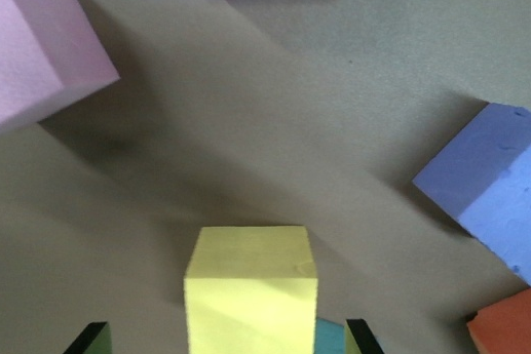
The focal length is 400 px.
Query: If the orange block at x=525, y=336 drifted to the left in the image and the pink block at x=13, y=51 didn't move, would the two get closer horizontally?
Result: Yes.
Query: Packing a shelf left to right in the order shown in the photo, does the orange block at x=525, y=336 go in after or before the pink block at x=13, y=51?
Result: After.
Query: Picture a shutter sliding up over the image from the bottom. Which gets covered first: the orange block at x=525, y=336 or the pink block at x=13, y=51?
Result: The orange block.
